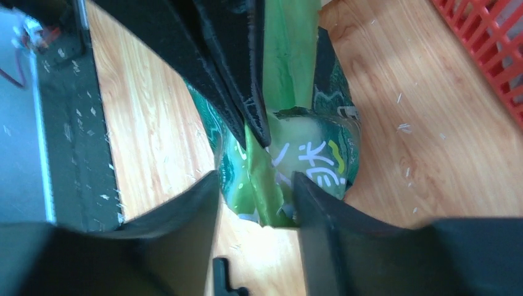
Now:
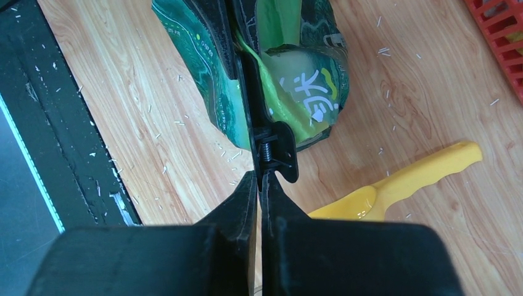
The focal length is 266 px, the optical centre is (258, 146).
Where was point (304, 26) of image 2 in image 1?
[318, 95]
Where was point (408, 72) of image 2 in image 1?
[431, 151]
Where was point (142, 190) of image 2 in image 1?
hidden
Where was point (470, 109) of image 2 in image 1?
[507, 200]
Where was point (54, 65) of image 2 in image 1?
[92, 109]
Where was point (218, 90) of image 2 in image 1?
[222, 149]
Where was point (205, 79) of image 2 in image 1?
[215, 136]
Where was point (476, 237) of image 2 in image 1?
out of view
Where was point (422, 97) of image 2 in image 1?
[448, 180]
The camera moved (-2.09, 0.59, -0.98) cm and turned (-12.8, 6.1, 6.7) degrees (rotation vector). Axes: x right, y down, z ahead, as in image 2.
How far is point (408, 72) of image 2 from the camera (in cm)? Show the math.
Same point in image 1: (431, 151)
Lens distortion: small
Corrected for the turn = (431, 151) rotated by (12.8, -6.1, -6.7) degrees = (393, 74)
Disparity in x = 393 - 408 = -15 px
Pixels from centre = 393 - 258 = 135 px
Depth = (focal length * move right - pixels from centre * move ahead) / disparity = (266 * (-2.09) - 135 * (-0.98)) / (-15) = (-555.94 - (-132.3)) / (-15) = -423.64 / (-15) = 28.2 cm
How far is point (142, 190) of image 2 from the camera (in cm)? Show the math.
Same point in image 1: hidden, so can't triangulate
Depth ~ 36.5 cm
